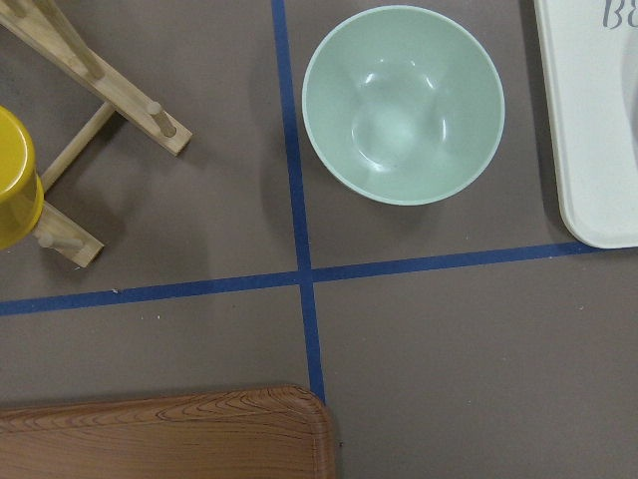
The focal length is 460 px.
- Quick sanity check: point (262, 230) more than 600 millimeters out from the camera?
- no
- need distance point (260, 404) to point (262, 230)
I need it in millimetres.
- around 125 millimeters
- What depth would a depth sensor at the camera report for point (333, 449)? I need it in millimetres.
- around 329 millimeters
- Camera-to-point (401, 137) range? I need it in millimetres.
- around 344 millimeters
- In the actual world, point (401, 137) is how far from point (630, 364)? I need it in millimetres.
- around 251 millimeters
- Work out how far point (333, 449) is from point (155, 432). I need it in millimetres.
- around 124 millimeters
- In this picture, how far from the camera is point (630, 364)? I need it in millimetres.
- around 358 millimeters
